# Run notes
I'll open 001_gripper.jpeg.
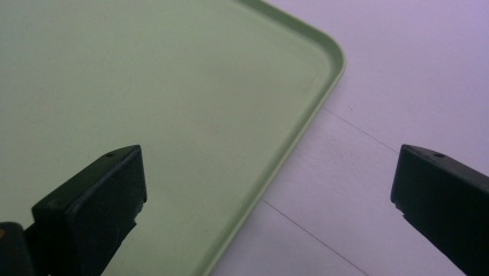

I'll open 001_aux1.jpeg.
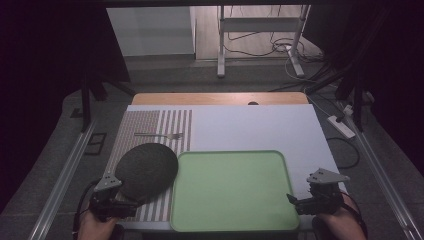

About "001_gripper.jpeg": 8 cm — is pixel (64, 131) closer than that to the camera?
no

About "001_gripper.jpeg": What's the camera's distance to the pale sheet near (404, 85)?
Estimated at 21.8 cm.

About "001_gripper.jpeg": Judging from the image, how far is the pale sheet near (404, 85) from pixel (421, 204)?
roughly 17.3 cm

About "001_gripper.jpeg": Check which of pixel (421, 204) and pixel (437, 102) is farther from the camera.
Pixel (437, 102) is deeper.

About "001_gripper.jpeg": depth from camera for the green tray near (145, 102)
19.6 cm from the camera.

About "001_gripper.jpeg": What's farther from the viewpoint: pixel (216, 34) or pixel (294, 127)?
The farther one is pixel (216, 34).

